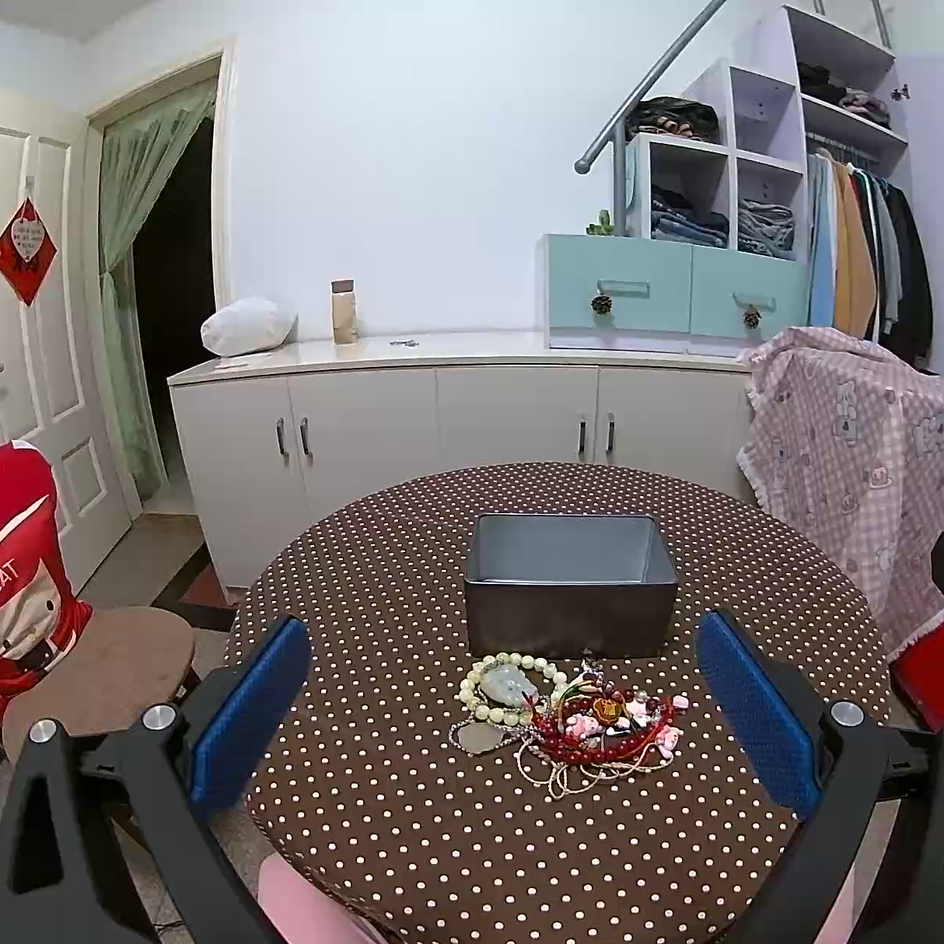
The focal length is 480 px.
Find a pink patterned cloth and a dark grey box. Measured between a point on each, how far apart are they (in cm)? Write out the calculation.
Pink patterned cloth: at (869, 454), depth ≈ 71.3 cm
Dark grey box: at (592, 598), depth ≈ 29.6 cm
Offset across the image ≈ 64.5 cm
Depth offset = 71.3 - 29.6 = 41.7 cm
Total distance = √(offset across the image² + depth offset²) = √(64.5² + 41.7²) = 76.8 cm
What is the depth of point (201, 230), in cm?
154.1
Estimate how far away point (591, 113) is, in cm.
117.9
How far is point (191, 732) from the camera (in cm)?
6.1
